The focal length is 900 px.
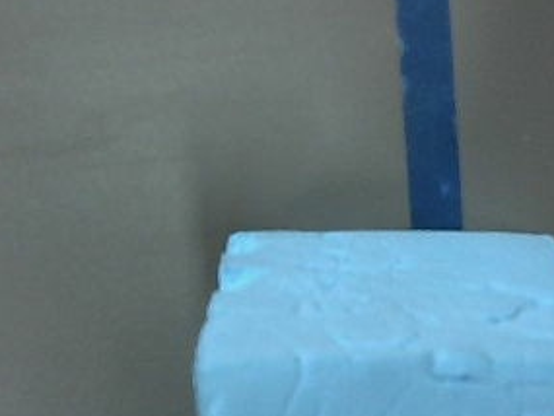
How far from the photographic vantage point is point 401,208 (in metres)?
0.172

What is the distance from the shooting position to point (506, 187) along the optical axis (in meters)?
0.169

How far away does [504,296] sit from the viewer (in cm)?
13.6

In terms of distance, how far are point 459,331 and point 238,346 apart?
0.101ft

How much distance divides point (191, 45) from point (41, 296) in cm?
5.8

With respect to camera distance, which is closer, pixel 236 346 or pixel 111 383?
pixel 236 346

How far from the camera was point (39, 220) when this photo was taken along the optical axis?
0.580 ft

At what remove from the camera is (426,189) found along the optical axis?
0.559ft

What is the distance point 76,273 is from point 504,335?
0.089 meters

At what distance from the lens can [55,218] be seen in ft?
0.579

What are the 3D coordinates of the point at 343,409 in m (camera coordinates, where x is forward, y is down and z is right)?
(0.122, 0.027, 0.009)

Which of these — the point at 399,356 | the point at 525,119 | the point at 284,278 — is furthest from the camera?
the point at 525,119

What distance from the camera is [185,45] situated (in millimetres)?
166

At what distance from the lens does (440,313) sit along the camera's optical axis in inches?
5.13

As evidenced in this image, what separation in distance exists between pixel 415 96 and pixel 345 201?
0.079 feet

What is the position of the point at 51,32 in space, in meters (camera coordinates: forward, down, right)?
(0.167, -0.032, -0.041)

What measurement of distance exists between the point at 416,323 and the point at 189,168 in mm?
62

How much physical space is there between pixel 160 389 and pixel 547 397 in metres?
0.088

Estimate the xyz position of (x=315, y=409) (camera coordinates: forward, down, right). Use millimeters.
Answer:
(122, 27, 5)

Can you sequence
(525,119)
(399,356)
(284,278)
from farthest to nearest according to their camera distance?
1. (525,119)
2. (284,278)
3. (399,356)

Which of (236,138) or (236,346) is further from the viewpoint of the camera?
(236,138)

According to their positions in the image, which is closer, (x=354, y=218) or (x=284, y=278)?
(x=284, y=278)

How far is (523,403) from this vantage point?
121 mm
